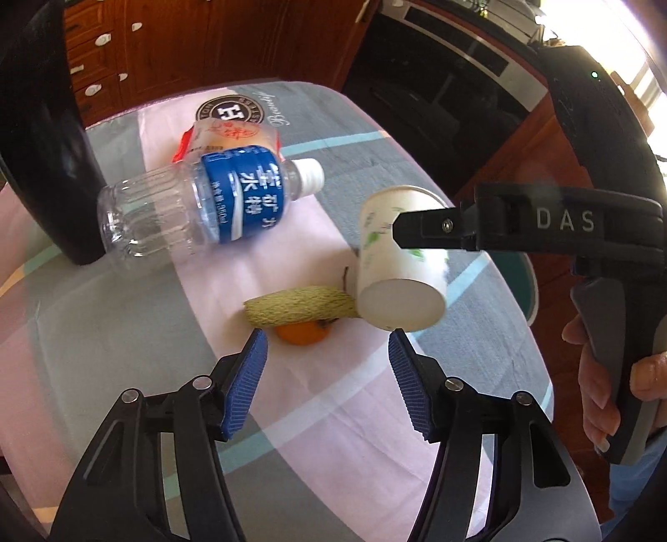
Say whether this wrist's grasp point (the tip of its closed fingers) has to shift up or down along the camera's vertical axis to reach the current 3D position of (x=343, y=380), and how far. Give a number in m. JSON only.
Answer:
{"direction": "down", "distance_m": 0.039}

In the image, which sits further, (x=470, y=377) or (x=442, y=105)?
(x=442, y=105)

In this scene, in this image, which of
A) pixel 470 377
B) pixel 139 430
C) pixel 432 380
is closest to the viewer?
pixel 139 430

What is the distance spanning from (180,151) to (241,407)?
19.7 cm

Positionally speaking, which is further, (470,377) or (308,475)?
(470,377)

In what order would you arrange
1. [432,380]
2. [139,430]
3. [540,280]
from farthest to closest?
[540,280], [432,380], [139,430]

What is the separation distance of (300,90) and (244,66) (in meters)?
1.03

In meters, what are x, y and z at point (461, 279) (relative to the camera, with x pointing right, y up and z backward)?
(0.137, -0.008, -0.234)

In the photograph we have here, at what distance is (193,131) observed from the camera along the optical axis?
0.608ft

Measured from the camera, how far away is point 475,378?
0.19 meters

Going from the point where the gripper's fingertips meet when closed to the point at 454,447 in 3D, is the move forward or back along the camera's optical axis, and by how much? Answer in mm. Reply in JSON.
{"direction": "back", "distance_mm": 84}

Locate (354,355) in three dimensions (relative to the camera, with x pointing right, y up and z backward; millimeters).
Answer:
(20, -59, -173)

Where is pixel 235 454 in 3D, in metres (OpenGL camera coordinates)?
(-0.056, -0.113, -0.122)

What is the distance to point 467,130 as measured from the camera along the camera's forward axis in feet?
1.76

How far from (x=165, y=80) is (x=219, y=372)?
129.4cm

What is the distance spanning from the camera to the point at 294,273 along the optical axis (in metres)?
0.19

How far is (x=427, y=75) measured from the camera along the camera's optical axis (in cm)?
53.4

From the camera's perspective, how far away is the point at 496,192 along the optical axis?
0.210 ft

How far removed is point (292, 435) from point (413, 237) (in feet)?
0.45

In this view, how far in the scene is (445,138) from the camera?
0.61 meters

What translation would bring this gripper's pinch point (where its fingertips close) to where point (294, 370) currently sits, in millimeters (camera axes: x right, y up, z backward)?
(-20, -30, -26)

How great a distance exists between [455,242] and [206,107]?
0.995 feet

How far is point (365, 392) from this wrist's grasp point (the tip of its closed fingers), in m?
0.07

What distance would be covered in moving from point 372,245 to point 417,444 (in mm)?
152

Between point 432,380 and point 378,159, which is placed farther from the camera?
point 378,159

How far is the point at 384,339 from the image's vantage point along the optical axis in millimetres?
184

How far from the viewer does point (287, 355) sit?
0.526ft
